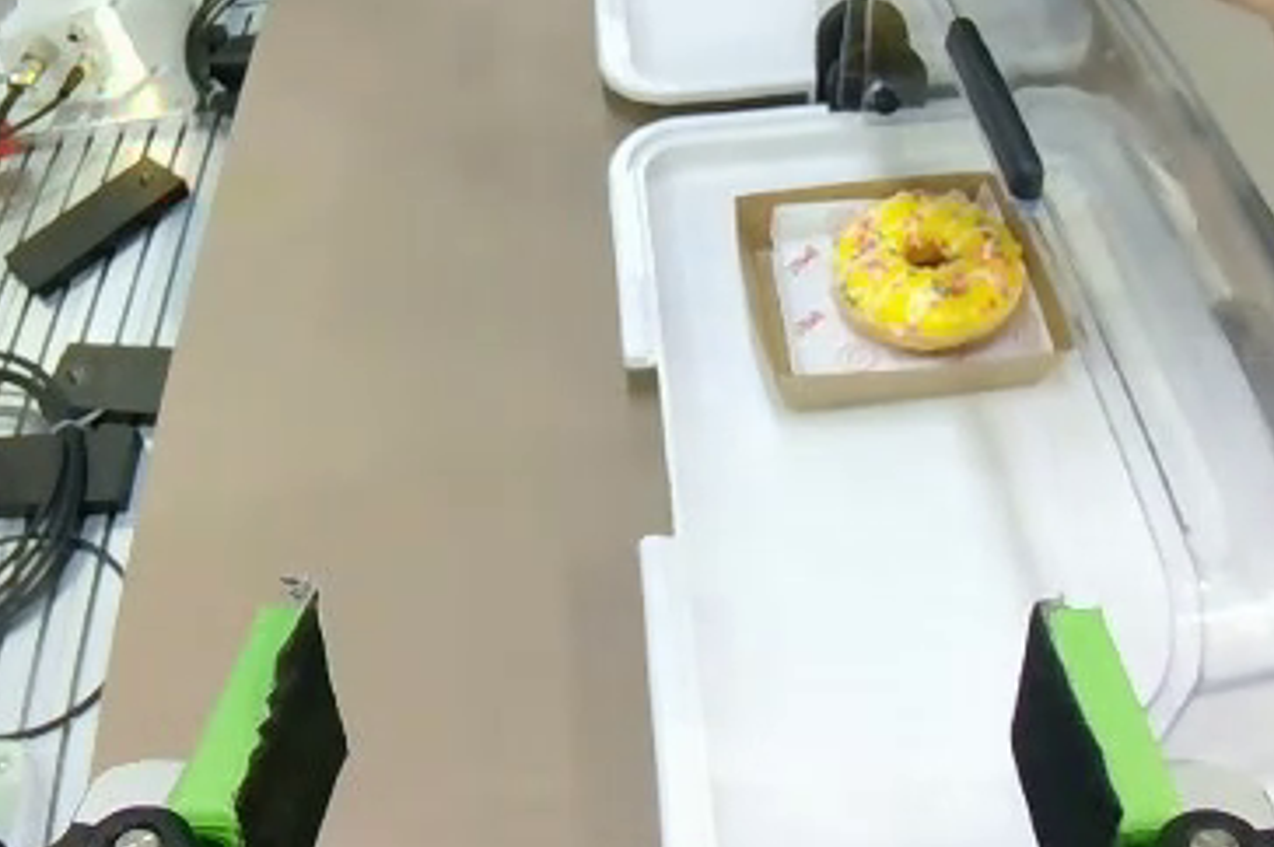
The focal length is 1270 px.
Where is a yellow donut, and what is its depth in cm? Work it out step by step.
Position in the image: (932, 274)
Edge pixels: (834, 271), (1023, 271)
Span in pixels = 1023 − 834 = 189 px
Physical span ≈ 9.3 cm
Depth = focal length × physical span / span in pixels = 1270 × 9.3 / 189 = 62.5 cm
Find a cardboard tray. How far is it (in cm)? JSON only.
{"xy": [932, 379], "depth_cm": 57.7}
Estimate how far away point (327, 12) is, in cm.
88.4
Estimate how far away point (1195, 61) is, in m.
2.245
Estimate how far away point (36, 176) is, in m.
1.016
